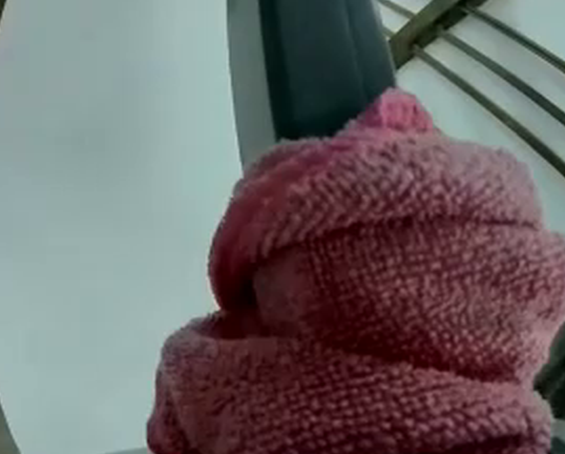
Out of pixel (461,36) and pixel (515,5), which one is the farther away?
That's pixel (461,36).
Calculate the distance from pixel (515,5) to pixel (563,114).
Approximately 0.82 m.
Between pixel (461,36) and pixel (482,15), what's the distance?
Estimated: 0.20 m.
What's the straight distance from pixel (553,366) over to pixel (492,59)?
Roughly 1.71 m.
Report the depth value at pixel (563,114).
1.11 m, roughly.
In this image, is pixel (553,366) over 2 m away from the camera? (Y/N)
N.
